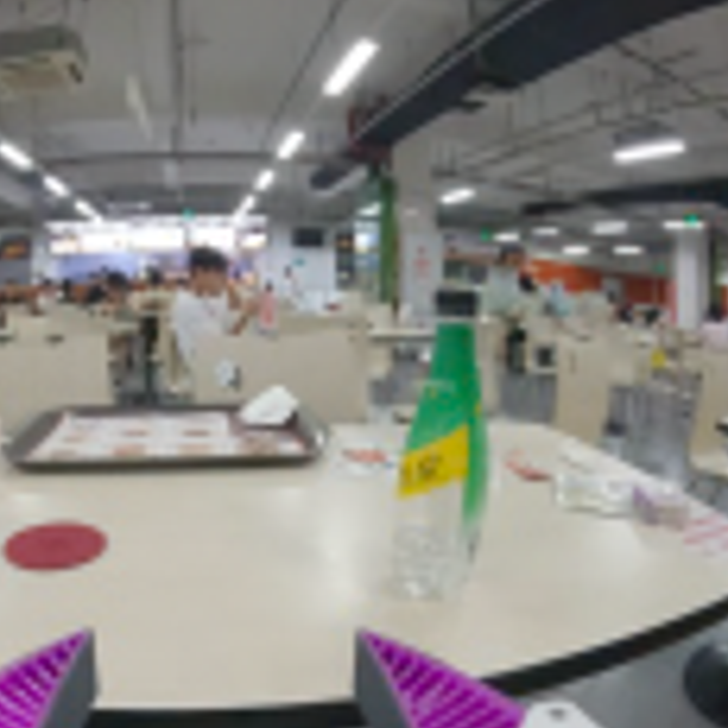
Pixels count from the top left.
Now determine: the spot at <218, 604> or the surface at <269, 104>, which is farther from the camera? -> the surface at <269, 104>
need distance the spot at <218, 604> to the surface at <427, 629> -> 0.5 feet
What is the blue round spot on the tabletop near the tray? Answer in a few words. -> The round spot is red, not blue.
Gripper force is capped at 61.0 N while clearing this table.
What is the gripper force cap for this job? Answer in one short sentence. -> The gripper force is capped at 61.0 N.
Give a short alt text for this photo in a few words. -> Bottle and tray on a cafeteria table
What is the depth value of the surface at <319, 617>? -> 1.1 feet
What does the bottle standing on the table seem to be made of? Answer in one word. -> Plastic
